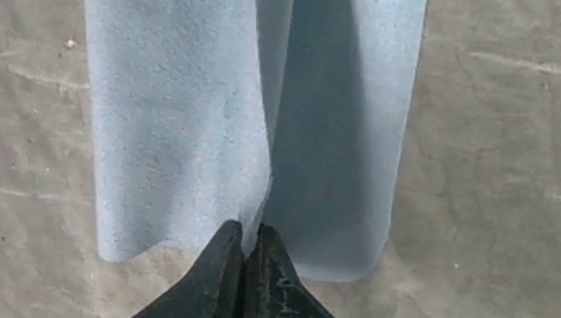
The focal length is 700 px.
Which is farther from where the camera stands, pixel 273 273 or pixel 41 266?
pixel 41 266

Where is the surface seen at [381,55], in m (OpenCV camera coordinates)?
(0.019, -0.019, 0.132)

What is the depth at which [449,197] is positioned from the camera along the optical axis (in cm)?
14.0

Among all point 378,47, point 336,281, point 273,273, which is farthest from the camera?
point 336,281

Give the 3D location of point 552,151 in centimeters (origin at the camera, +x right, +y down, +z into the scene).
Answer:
(5.1, -0.1, 13.2)

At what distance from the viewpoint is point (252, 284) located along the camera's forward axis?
11.0 centimetres

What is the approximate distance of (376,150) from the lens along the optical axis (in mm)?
140

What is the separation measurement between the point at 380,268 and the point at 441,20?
5.4 cm

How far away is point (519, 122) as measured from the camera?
0.131 metres

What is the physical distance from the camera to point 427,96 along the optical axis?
0.438ft

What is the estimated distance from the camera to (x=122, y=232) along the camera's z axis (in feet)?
0.529

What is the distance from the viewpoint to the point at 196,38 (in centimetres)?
13.9

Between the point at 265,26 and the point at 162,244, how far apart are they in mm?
58

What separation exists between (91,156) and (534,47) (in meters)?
0.095

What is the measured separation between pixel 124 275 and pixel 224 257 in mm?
59

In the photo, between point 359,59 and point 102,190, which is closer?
point 359,59

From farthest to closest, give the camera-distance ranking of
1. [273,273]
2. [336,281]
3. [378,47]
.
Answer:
[336,281]
[378,47]
[273,273]

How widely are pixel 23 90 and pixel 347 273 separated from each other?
82 millimetres

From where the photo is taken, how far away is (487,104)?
0.431 feet

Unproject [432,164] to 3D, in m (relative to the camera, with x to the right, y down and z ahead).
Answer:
(0.030, 0.001, 0.139)

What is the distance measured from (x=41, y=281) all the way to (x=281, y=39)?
0.089 meters

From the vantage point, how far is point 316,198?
146 mm
